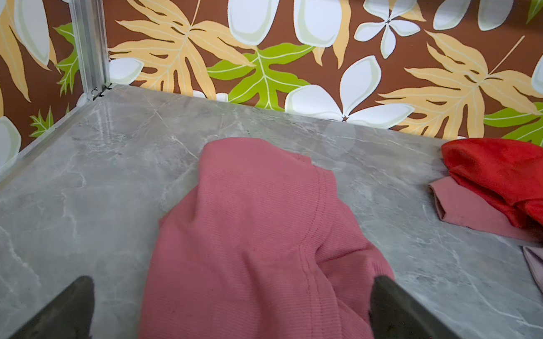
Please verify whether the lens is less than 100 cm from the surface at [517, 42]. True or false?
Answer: True.
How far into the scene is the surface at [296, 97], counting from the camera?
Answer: Relative to the camera, the surface at [296, 97] sits at a depth of 52.6 cm.
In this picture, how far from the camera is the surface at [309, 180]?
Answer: The depth of the surface at [309, 180] is 26.3 cm.
